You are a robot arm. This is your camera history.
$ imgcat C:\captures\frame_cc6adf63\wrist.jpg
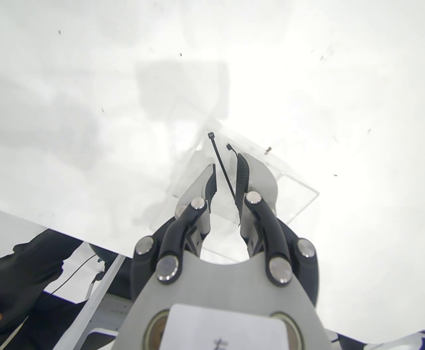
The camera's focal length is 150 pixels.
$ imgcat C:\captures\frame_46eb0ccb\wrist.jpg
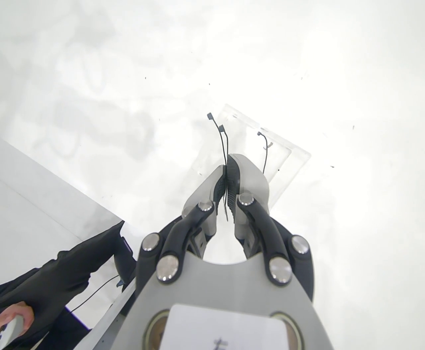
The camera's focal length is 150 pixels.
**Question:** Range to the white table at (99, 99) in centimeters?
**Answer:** roughly 19.0 cm

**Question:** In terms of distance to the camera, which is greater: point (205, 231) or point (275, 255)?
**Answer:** point (205, 231)

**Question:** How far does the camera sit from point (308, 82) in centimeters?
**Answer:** roughly 15.8 cm

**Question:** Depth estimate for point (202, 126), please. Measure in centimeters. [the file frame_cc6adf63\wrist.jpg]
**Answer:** roughly 12.5 cm

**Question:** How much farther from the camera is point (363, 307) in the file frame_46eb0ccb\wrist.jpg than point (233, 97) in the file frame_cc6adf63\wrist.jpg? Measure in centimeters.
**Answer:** 8.4 cm

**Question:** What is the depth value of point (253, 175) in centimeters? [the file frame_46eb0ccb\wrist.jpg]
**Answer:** roughly 10.1 cm

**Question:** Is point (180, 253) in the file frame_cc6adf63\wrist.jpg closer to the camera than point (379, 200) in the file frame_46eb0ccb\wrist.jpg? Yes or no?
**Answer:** yes

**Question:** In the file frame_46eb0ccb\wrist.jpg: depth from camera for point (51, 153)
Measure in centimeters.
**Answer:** roughly 21.3 cm

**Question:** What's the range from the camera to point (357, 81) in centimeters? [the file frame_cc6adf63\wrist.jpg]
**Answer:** roughly 11.4 cm

